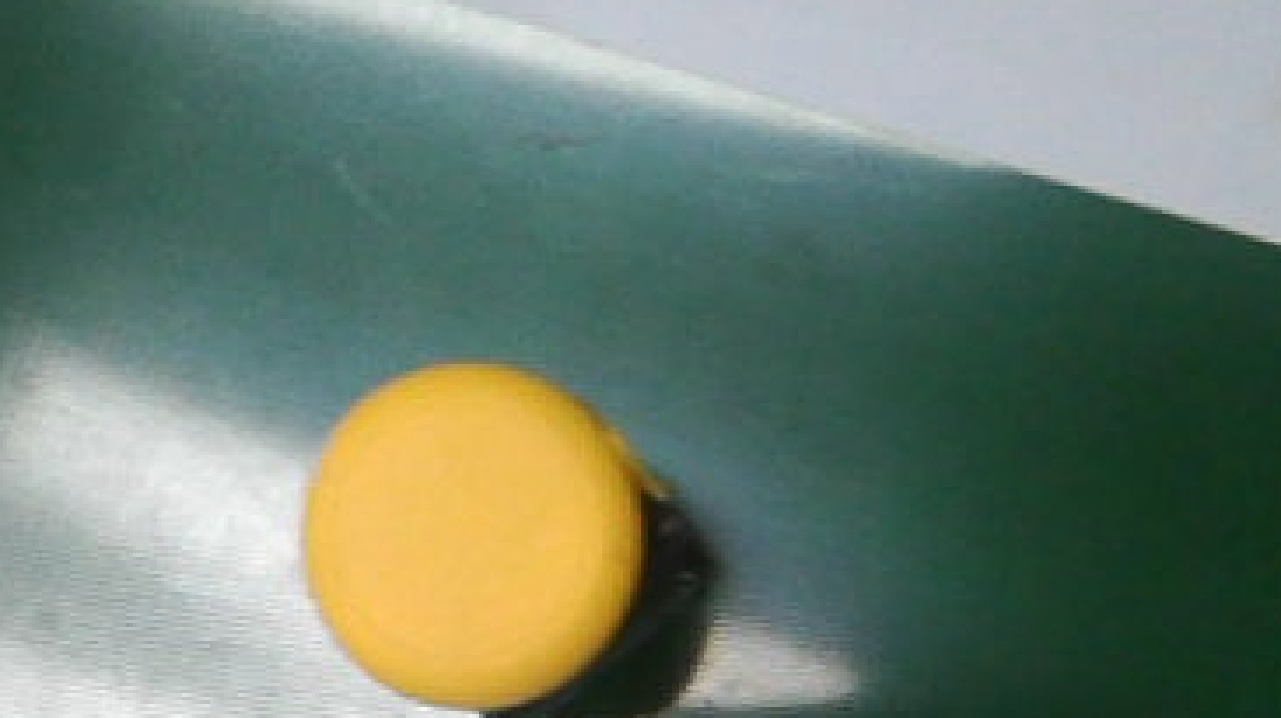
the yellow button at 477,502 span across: 2.6 centimetres
